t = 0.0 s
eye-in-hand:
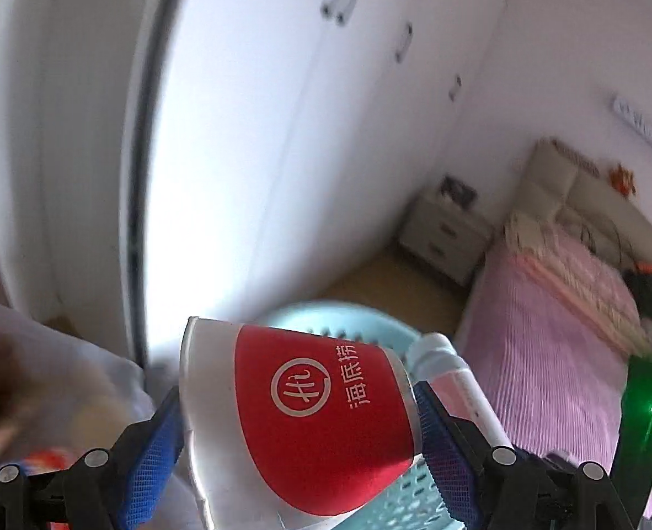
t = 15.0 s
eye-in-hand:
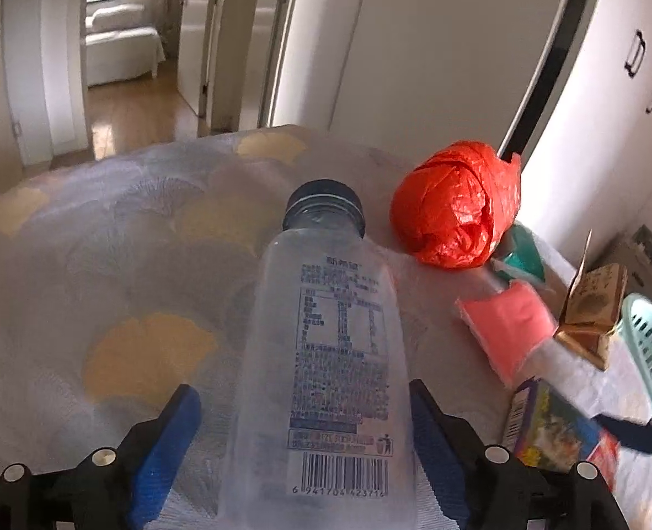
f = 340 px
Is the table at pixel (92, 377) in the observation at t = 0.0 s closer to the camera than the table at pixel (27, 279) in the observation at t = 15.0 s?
Nope
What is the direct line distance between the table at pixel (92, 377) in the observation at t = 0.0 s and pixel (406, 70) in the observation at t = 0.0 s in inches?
43.0 inches
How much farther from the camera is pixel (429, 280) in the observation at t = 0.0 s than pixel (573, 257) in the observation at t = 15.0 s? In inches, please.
24.8 inches
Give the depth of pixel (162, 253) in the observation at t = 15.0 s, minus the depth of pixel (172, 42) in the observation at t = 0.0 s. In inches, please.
-5.7 inches
